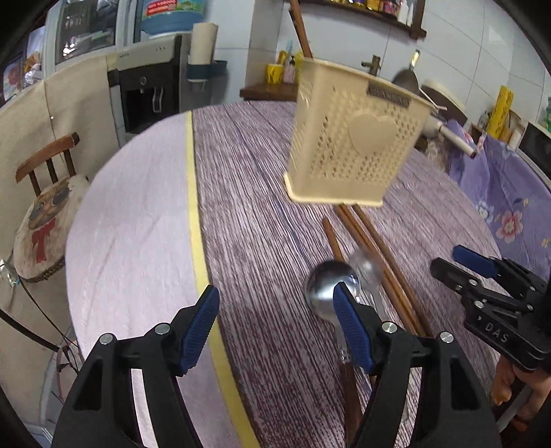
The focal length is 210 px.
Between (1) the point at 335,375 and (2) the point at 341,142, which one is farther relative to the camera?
(2) the point at 341,142

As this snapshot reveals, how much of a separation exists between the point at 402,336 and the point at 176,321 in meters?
0.09

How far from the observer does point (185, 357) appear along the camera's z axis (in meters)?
0.06

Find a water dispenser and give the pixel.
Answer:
[148,93]

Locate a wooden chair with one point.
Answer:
(45, 193)

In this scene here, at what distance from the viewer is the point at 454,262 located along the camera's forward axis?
0.21 m

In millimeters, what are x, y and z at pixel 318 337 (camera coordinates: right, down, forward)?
(31, 78, 140)

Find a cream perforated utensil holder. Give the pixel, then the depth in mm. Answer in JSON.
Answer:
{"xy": [355, 138], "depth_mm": 180}

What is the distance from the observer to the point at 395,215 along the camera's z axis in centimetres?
25.2

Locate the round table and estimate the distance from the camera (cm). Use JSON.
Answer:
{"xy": [138, 241], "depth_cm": 17.1}

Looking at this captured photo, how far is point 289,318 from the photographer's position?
14.8 centimetres

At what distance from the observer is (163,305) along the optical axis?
13.8 cm

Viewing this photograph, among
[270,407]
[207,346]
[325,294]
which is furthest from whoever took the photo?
[325,294]

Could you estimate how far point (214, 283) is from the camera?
0.16 metres

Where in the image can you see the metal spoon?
(329, 289)

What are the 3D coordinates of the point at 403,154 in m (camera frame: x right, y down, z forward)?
(0.145, -0.087, 0.197)

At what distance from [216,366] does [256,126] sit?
0.40 metres

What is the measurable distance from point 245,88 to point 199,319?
2.896 ft

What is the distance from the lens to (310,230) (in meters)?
0.21

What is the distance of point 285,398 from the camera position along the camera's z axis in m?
0.11

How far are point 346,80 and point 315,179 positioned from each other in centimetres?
11.0
